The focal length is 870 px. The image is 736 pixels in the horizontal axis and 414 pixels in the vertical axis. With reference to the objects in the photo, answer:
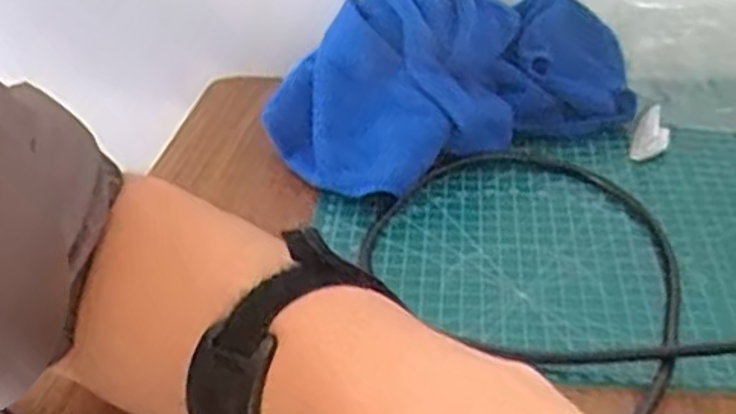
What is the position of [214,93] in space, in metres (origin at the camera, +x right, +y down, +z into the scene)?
(-0.114, -0.085, 0.649)

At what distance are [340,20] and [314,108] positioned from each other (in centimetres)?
6.3

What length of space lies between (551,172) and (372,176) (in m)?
0.113

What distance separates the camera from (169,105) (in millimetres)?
725

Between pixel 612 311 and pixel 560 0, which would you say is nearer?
pixel 612 311

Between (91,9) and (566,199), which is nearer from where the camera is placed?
(566,199)

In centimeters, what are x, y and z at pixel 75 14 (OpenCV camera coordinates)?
(-24.3, -16.0, 72.9)

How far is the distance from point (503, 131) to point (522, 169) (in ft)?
0.089

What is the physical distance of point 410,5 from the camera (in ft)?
1.799

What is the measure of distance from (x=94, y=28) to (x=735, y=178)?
51.1 cm

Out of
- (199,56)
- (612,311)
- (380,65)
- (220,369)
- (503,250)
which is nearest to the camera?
(220,369)

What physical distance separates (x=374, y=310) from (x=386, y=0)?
337mm

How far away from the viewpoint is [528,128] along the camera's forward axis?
54.7cm

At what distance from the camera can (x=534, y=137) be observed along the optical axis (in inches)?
21.57

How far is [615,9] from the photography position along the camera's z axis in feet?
2.078

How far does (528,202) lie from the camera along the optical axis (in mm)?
501

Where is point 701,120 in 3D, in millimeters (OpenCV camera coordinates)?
(225, -58, 576)

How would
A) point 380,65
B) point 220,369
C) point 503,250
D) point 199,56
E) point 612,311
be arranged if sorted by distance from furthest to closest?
point 199,56 > point 380,65 > point 503,250 > point 612,311 > point 220,369

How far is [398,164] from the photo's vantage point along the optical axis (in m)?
0.498

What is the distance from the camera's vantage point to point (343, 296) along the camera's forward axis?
0.836 feet

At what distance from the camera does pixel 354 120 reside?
0.532 meters

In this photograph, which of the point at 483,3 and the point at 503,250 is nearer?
the point at 503,250
